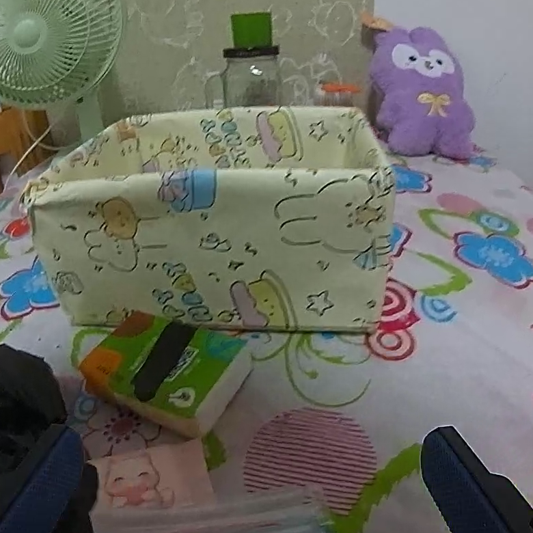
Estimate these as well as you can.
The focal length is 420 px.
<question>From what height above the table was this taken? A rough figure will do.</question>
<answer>162 mm</answer>
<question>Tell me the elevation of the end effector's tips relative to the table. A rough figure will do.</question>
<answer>54 mm</answer>
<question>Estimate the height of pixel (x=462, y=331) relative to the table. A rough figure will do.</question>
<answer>0 mm</answer>
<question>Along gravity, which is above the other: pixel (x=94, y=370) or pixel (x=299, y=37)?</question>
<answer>pixel (x=299, y=37)</answer>
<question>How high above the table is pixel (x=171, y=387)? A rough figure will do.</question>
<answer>23 mm</answer>
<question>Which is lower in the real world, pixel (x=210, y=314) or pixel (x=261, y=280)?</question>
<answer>pixel (x=210, y=314)</answer>
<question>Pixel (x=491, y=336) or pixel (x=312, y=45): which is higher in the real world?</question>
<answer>pixel (x=312, y=45)</answer>
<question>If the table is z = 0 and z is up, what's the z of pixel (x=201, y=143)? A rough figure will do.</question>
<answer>73 mm</answer>
